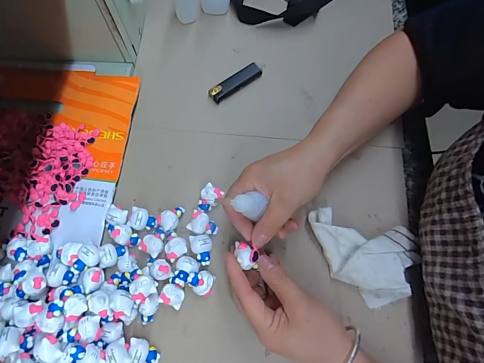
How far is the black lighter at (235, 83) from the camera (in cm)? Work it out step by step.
Edge pixels: (211, 97), (259, 66)
Real size ≈ 8.2 cm
Size in the image = √((259 - 211)² + (97 - 66)²) = 57 px
Focal length ≈ 290 px
Distance from the camera = focal length × real size / size in the image = 290 × 8.2 / 57 = 41.7 cm
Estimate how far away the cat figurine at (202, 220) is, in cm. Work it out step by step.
Edge pixels: (186, 227), (218, 227)
Real size ≈ 3.7 cm
Size in the image = 218 - 186 = 32 px
Distance from the camera = focal length × real size / size in the image = 290 × 3.7 / 32 = 33.5 cm
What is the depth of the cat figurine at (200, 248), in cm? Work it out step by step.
Edge pixels: (202, 234), (202, 265)
Real size ≈ 3.6 cm
Size in the image = 265 - 234 = 31 px
Distance from the camera = focal length × real size / size in the image = 290 × 3.6 / 31 = 33.7 cm
